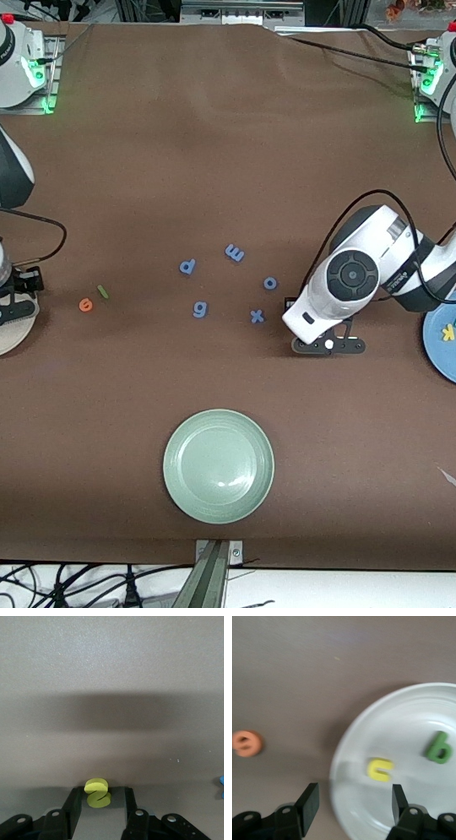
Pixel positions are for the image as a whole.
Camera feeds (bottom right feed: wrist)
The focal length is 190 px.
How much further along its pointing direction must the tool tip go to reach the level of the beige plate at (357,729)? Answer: Estimated 0.017 m.
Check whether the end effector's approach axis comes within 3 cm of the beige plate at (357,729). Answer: Nope.
